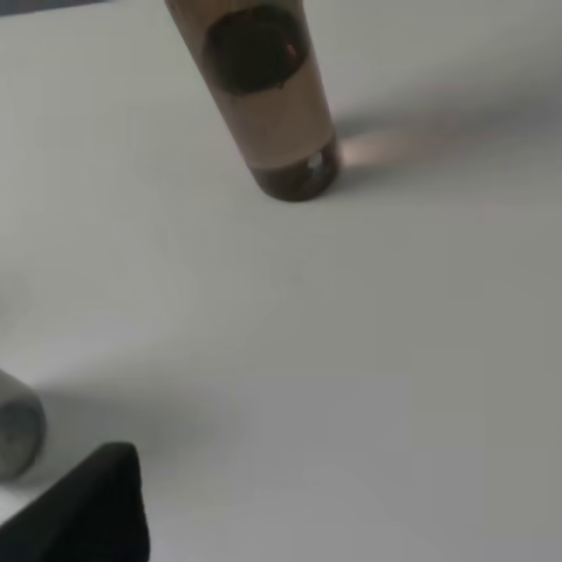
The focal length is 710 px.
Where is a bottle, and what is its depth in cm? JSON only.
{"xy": [249, 46], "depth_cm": 38.8}
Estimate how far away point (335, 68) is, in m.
0.572
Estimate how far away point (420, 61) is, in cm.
56.2
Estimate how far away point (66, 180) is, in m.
0.556
